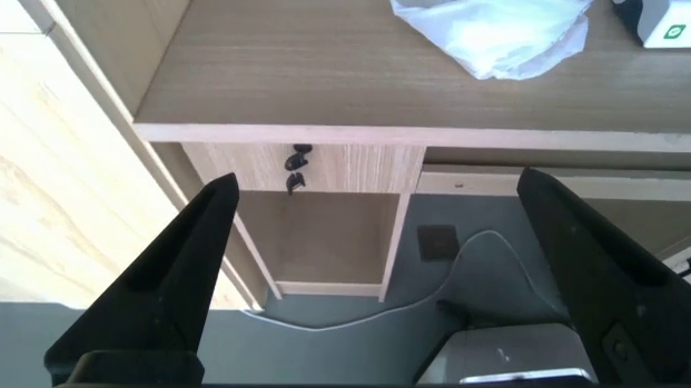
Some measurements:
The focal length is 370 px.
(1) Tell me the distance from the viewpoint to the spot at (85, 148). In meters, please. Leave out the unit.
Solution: 0.404
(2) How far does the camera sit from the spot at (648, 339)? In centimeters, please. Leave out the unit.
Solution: 7.5
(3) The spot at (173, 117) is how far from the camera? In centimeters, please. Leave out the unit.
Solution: 39.4
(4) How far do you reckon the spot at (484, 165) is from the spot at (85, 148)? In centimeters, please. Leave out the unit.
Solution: 49.8
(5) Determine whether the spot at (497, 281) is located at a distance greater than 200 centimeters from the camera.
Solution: No.
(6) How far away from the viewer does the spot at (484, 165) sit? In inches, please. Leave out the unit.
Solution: 19.8
